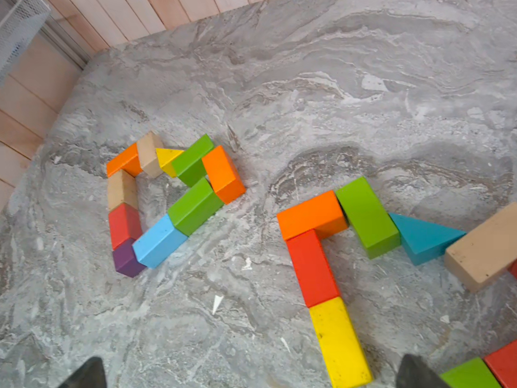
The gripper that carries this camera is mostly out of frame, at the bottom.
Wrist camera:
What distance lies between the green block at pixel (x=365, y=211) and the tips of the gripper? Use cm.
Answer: 21
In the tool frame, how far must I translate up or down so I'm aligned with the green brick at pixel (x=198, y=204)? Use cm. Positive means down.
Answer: 8
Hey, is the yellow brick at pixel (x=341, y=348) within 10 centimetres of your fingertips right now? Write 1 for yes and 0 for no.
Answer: 0
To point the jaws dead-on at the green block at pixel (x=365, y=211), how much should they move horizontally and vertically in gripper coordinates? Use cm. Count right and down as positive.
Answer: [10, 4]
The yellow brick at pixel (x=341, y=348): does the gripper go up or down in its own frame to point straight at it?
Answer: down
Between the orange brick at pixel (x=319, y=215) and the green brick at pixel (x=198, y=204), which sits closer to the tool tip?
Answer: orange brick
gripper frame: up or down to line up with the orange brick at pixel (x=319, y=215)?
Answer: down
